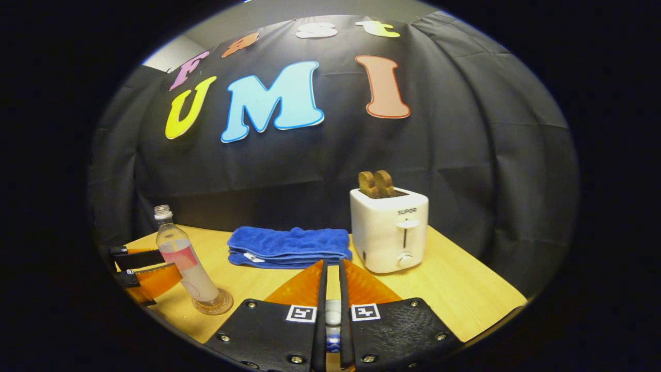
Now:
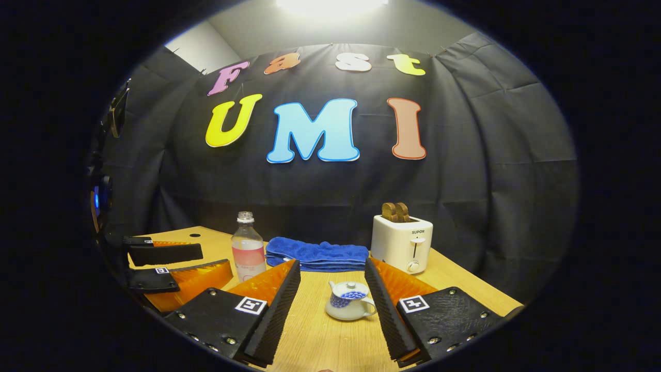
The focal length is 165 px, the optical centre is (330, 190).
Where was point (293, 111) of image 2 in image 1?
[246, 84]
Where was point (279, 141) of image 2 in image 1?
[232, 118]
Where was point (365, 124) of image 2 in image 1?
[330, 84]
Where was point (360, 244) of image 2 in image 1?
[339, 226]
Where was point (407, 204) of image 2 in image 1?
[390, 172]
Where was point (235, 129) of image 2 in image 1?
[189, 116]
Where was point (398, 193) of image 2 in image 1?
[379, 160]
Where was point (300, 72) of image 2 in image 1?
[258, 47]
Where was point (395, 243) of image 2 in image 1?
[378, 228]
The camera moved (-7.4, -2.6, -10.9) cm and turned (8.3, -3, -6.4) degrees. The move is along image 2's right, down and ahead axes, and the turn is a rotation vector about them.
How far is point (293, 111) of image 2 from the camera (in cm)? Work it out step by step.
Same point in image 1: (246, 84)
Lens distortion: too large to triangulate
Depth ~ 59.8 cm
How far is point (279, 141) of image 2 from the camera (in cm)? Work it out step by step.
Same point in image 1: (232, 118)
Lens distortion: too large to triangulate
Depth ~ 58.9 cm
